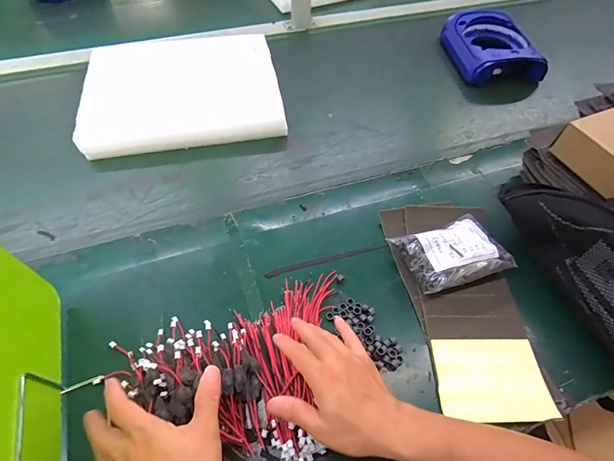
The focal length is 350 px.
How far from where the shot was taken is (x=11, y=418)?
0.298m

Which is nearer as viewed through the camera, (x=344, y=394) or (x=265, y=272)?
(x=344, y=394)

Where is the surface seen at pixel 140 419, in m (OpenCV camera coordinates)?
(-0.145, 0.165, 0.302)

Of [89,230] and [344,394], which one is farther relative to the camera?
[89,230]

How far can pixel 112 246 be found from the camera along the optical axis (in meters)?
0.502

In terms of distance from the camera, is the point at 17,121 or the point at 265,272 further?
the point at 17,121

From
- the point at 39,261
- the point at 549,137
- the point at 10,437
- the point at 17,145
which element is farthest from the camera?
the point at 17,145

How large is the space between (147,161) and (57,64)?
13.15 inches

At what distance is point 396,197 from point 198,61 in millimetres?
482

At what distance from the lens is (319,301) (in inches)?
18.02

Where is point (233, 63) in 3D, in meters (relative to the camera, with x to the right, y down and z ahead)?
(-0.145, -0.331, 0.710)

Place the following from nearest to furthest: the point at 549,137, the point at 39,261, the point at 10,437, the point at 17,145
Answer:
the point at 10,437
the point at 39,261
the point at 549,137
the point at 17,145

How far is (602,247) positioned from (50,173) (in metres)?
0.801

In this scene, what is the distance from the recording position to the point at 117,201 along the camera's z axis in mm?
558

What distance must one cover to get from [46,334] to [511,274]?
0.574m

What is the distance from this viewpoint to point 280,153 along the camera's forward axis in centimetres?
62.8

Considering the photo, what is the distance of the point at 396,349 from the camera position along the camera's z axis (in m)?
0.417

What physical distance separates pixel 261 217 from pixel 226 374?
0.792 ft

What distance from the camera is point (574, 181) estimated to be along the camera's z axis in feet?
1.699

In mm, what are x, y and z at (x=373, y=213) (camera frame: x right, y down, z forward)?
(104, -26, 551)

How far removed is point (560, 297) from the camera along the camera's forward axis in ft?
1.460

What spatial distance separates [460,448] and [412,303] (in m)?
0.187

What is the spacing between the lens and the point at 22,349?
33.3 centimetres
